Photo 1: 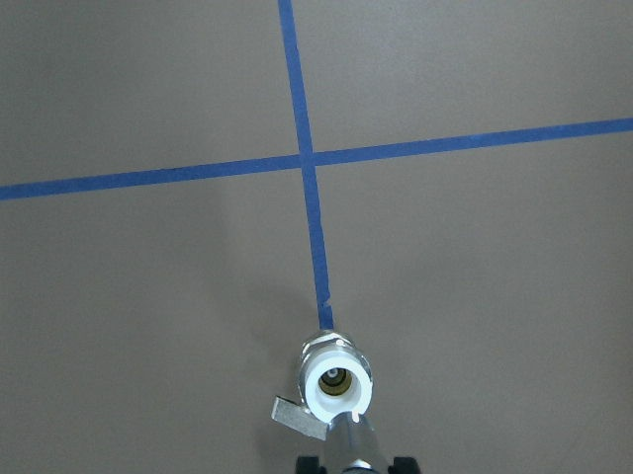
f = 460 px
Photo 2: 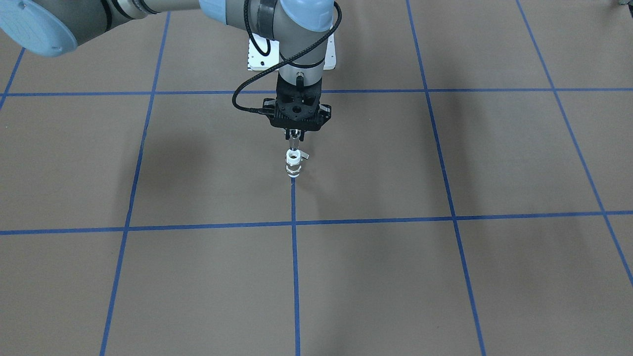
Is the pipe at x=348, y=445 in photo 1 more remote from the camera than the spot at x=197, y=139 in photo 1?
No
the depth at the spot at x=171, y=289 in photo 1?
Approximately 13in
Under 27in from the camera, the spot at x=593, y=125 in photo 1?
Yes
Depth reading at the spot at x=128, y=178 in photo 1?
Approximately 13in
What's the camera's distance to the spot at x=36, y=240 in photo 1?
Approximately 12in
